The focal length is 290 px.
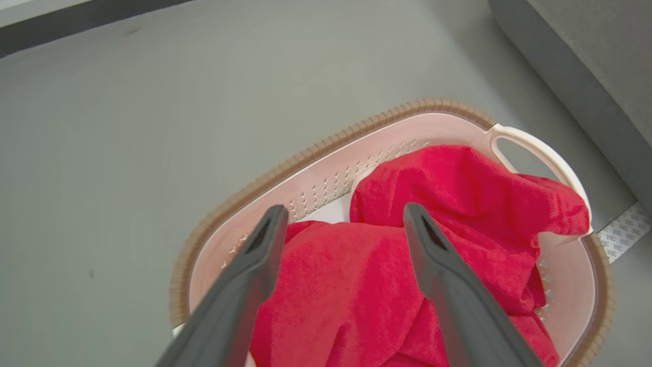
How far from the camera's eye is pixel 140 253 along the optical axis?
319 millimetres

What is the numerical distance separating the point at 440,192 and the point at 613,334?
0.32 metres

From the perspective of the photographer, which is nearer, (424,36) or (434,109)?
(434,109)

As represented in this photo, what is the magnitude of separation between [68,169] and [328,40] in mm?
383

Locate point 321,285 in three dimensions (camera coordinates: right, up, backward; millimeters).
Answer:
(-3, -72, -207)

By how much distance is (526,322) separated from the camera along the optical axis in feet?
0.72

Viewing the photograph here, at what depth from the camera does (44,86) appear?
37.4 centimetres

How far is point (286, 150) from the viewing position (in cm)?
36.9

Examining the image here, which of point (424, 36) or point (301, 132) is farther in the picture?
point (424, 36)

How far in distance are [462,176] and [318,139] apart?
0.19 metres

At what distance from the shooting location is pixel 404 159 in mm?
263

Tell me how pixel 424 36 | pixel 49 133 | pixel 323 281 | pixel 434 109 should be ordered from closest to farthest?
pixel 323 281 < pixel 434 109 < pixel 49 133 < pixel 424 36

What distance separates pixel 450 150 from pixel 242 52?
1.079 feet

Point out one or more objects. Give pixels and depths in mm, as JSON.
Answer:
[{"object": "basket", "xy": [328, 165], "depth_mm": 238}, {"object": "clothing", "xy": [375, 270], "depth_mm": 204}]

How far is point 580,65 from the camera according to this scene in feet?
1.06

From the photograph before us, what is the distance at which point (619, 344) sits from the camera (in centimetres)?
32.6

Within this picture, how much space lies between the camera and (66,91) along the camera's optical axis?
374 millimetres

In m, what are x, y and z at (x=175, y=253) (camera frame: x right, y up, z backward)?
(-0.164, -0.076, -0.322)
